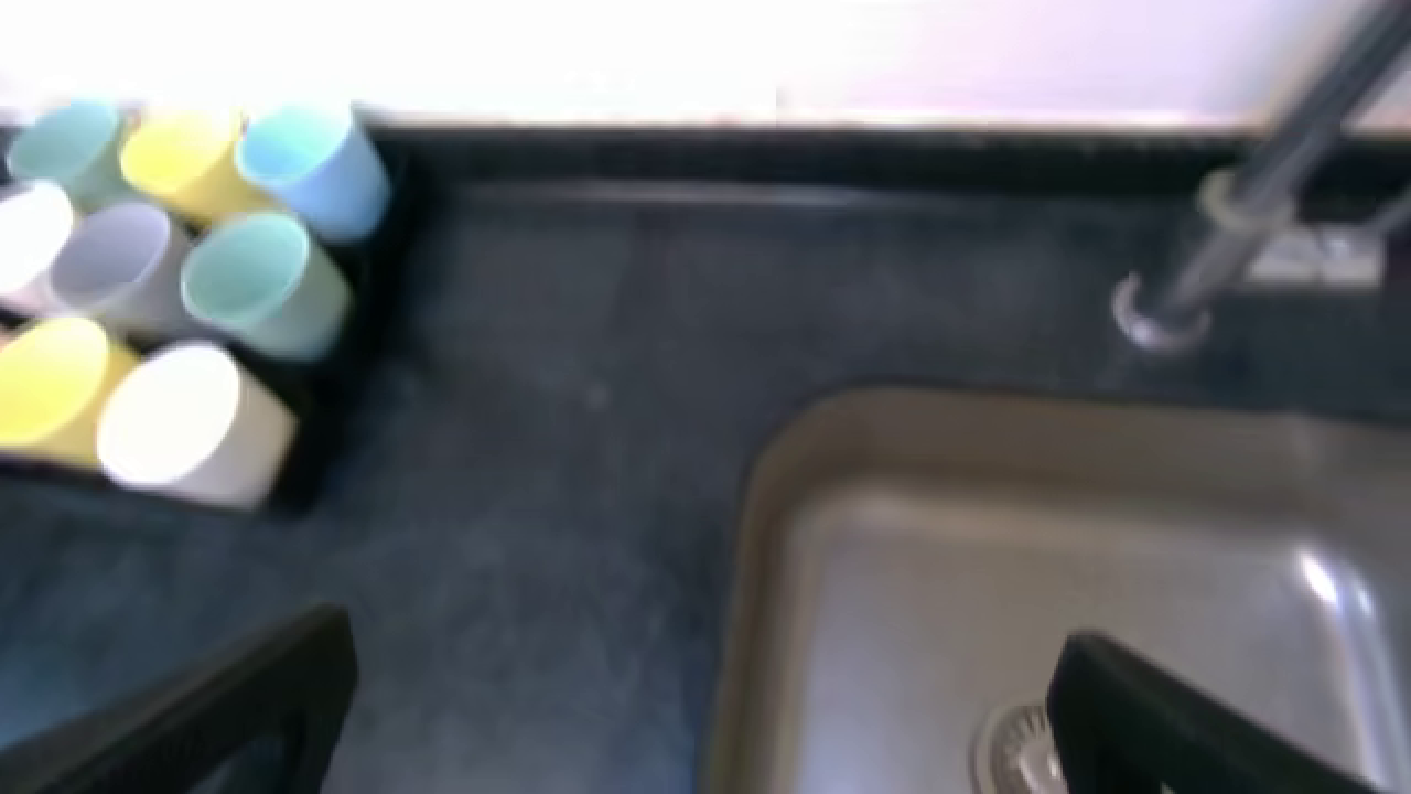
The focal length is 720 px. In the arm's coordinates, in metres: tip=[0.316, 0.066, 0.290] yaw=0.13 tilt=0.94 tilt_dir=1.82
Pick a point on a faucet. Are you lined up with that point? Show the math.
Faucet: pixel (1246, 199)
Where the gripper would land if lowered vertically: (792, 720)
Gap right in the picture ≈ 0.208 m
Gap up in the picture ≈ 0.210 m
Picture right, in the arm's axes = (cos(yaw), sin(yaw)) = (cos(0.13), sin(0.13)) = (0.992, 0.130)
Picture up, in the arm's axes = (-sin(yaw), cos(yaw)) = (-0.130, 0.992)
Move = gap right × picture right + gap up × picture up = 0.208 × (0.992, 0.130) + 0.210 × (-0.130, 0.992) = (0.179, 0.235) m
Target = tip + move = (0.316, 0.066) + (0.179, 0.235) = (0.495, 0.301) m
Length of the move = √(0.179² + 0.235²) = 0.295 m
Lined up (within 0.02 m)? 0.295 ≥ 0.02, so no
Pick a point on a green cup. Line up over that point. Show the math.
Green cup: pixel (267, 290)
Where the gripper would land if lowered vertically: (792, 720)
Gap right in the picture ≈ -0.294 m
Gap up in the picture ≈ 0.221 m
Picture right, in the arm's axes = (cos(yaw), sin(yaw)) = (cos(0.13), sin(0.13)) = (0.992, 0.130)
Picture up, in the arm's axes = (-sin(yaw), cos(yaw)) = (-0.130, 0.992)
Move = gap right × picture right + gap up × picture up = -0.294 × (0.992, 0.130) + 0.221 × (-0.130, 0.992) = (-0.320, 0.181) m
Target = tip + move = (0.316, 0.066) + (-0.320, 0.181) = (-0.004, 0.247) m
Length of the move = √((-0.320)² + 0.181²) = 0.368 m
Already lined up (within 0.02 m)? 0.368 ≥ 0.02, so no
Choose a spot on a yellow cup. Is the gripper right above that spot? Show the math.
Yellow cup: pixel (67, 362)
Where the gripper would land if lowered vertically: (792, 720)
Gap right in the picture ≈ -0.377 m
Gap up in the picture ≈ 0.163 m
Picture right, in the arm's axes = (cos(yaw), sin(yaw)) = (cos(0.13), sin(0.13)) = (0.992, 0.130)
Picture up, in the arm's axes = (-sin(yaw), cos(yaw)) = (-0.130, 0.992)
Move = gap right × picture right + gap up × picture up = -0.377 × (0.992, 0.130) + 0.163 × (-0.130, 0.992) = (-0.395, 0.113) m
Target = tip + move = (0.316, 0.066) + (-0.395, 0.113) = (-0.079, 0.179) m
Length of the move = √((-0.395)² + 0.113²) = 0.411 m
Lined up (within 0.02 m)? 0.411 ≥ 0.02, so no
